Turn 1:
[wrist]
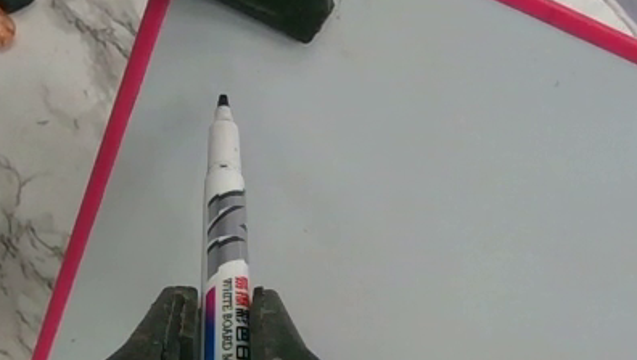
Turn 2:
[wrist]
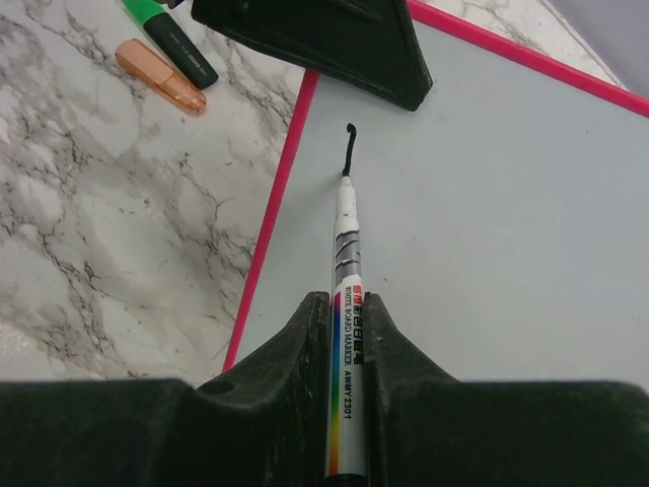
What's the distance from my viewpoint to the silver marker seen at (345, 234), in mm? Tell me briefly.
Somewhere near 166 millimeters.
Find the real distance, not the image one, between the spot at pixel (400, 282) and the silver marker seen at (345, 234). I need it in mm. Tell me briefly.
They're about 80 millimeters apart.
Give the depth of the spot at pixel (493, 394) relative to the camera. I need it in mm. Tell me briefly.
The spot at pixel (493, 394) sits about 32 millimeters away.
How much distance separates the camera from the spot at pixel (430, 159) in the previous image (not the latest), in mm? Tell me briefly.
It's roughly 228 millimeters from the lens.
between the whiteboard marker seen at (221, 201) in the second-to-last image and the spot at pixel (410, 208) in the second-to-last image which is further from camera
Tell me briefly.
The spot at pixel (410, 208) in the second-to-last image lies farther out.
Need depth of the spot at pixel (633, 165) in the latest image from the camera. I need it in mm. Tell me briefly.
That's 185 millimeters.
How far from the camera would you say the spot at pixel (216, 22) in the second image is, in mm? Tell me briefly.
Maybe 144 millimeters.
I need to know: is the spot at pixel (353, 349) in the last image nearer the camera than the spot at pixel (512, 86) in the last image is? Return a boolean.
true
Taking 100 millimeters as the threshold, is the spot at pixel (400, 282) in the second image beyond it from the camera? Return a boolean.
true
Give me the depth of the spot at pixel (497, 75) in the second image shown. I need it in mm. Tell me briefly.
Somewhere near 169 millimeters.
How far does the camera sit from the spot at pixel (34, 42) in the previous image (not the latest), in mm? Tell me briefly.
About 422 millimeters from the camera.
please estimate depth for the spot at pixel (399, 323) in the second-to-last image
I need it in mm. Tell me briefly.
Approximately 258 millimeters.
